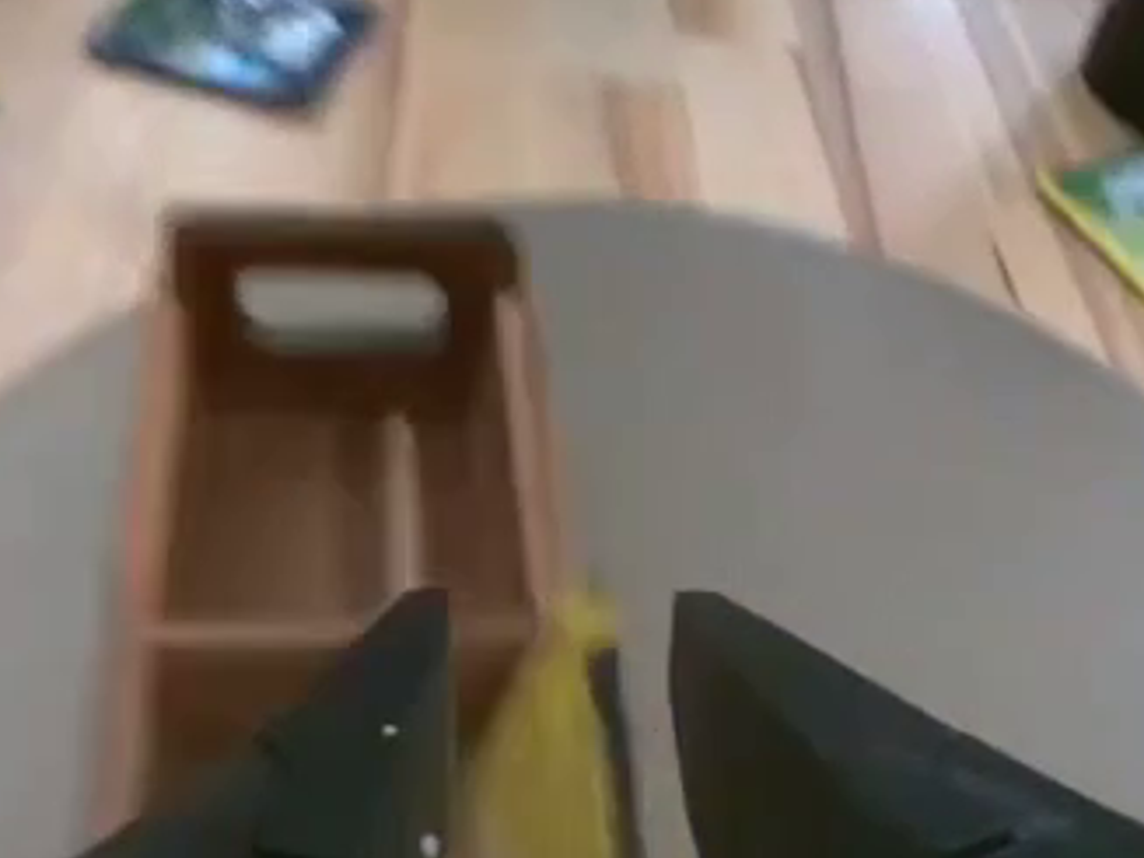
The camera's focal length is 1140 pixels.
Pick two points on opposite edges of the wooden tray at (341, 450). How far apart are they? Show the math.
Actual size ≈ 7.3 cm
Edges: (132, 510), (554, 543)
Size in the image = √((554 - 132)² + (543 - 510)²) = 423 px
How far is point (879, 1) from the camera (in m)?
0.423
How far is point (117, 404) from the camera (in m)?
0.270
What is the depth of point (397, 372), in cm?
25.1
